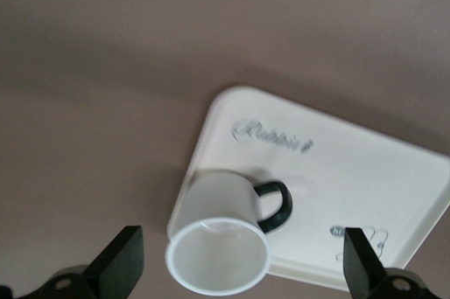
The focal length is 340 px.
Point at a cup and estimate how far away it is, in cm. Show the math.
Position in the image: (218, 255)
Endpoints: (203, 294), (247, 179)
Apparent span = √((247 - 203)² + (294 - 179)²) = 123 px
Actual span ≈ 11.7 cm
Depth = focal length × actual span / apparent span = 340 × 11.7 / 123 = 32.3 cm
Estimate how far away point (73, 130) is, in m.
0.342
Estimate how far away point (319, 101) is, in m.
0.351
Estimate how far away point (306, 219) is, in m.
0.406
